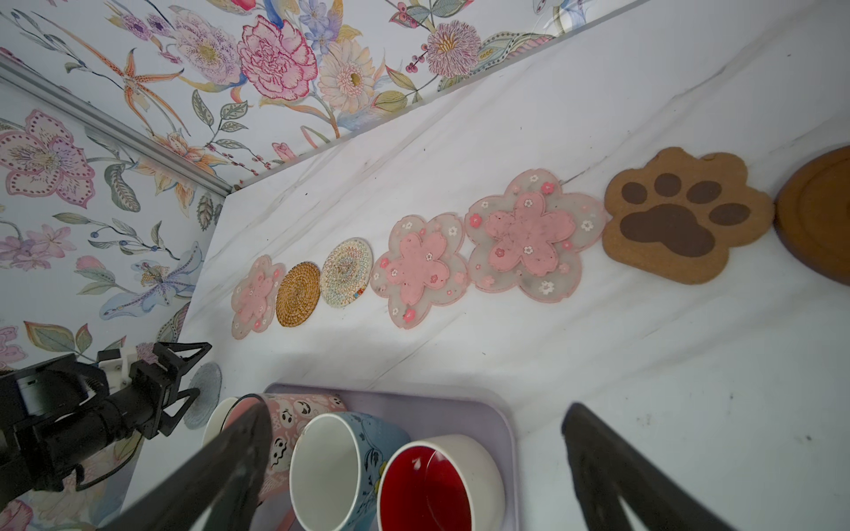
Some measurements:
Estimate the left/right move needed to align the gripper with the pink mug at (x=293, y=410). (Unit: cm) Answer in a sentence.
The left/right gap between the gripper fingers and the pink mug at (x=293, y=410) measures 12.1 cm left.
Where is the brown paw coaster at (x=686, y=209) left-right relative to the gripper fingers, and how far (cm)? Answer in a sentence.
Laterally, the brown paw coaster at (x=686, y=209) lies away from the gripper tips by 25.0 cm right.
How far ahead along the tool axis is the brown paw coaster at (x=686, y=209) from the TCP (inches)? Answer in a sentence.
Looking down the gripper's axis, the fingertips are behind the brown paw coaster at (x=686, y=209) by 7.5 in.
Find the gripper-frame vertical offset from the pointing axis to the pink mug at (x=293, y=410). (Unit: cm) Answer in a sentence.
The TCP, moving up or down in the gripper frame to center on the pink mug at (x=293, y=410), needs to go 18.8 cm down.
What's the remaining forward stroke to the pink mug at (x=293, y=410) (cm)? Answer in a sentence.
In the gripper's forward direction, the gap from the tips to the pink mug at (x=293, y=410) measures 14.4 cm.
